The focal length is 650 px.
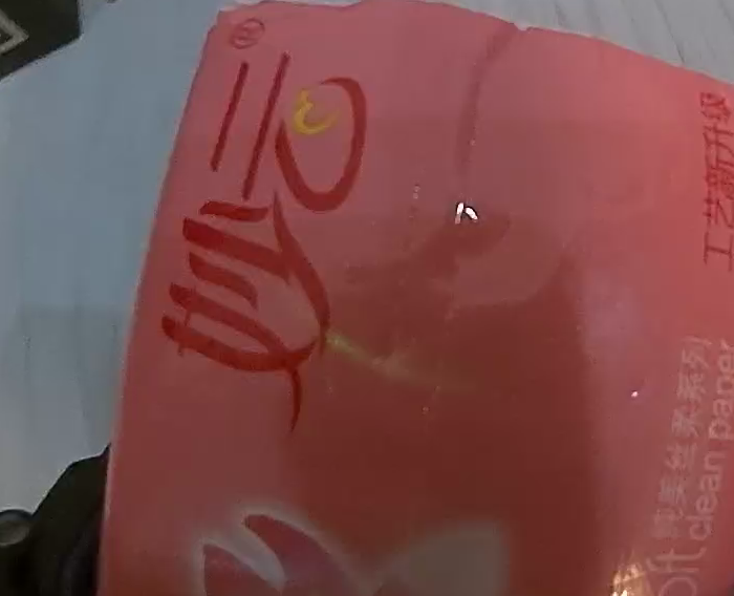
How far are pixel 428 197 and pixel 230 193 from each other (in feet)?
0.078

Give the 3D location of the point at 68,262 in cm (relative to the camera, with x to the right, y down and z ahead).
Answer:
(-7.0, -0.7, 13.9)

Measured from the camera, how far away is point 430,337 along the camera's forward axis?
0.072 meters

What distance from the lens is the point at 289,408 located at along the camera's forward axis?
0.073 m

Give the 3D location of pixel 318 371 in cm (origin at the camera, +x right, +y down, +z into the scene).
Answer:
(-0.6, 0.8, 7.3)

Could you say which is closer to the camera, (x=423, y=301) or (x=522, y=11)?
(x=423, y=301)

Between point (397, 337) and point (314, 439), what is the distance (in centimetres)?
1.5

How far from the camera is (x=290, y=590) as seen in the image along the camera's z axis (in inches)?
2.77

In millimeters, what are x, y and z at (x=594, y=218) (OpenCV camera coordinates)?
(27, -9, 73)

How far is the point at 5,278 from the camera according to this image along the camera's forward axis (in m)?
0.141

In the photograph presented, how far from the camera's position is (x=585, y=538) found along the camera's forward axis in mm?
68

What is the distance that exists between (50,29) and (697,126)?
14.8cm

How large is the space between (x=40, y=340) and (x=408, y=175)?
106 millimetres

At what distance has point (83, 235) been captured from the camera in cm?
14.0

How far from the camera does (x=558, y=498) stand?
6.9cm

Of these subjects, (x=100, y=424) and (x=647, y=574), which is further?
(x=100, y=424)

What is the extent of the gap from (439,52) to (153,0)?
104mm

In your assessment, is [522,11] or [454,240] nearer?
[454,240]

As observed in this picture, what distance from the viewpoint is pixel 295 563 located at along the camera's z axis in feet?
0.232

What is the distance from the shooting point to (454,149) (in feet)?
0.245
